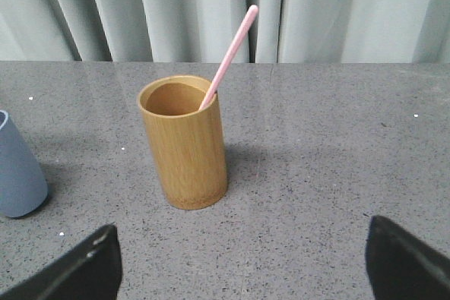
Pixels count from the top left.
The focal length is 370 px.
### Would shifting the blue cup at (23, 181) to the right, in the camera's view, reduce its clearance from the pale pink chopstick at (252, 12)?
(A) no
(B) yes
(B)

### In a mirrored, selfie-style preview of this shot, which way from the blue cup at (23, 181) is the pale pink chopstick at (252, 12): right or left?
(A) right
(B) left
(B)

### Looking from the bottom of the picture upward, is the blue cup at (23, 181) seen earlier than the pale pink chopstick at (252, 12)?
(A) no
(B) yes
(B)

